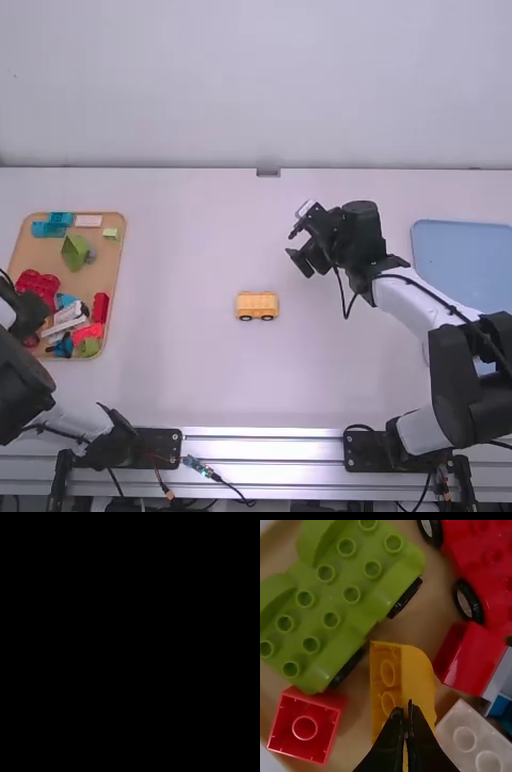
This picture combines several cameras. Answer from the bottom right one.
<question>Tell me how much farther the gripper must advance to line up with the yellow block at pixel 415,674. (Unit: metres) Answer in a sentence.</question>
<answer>Along the gripper's pointing direction, the yellow block at pixel 415,674 lies ahead of the fingertips by 0.011m.</answer>
